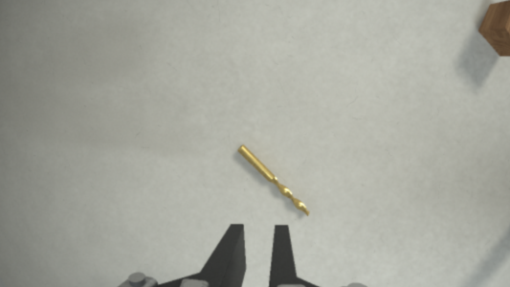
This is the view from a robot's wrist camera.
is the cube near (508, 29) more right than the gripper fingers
yep
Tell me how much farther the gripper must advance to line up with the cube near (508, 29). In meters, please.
0.071
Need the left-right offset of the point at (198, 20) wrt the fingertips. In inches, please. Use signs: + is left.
2.3
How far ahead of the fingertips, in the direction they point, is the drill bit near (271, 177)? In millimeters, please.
118
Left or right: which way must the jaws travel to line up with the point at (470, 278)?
right
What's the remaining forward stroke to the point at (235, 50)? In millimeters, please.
109
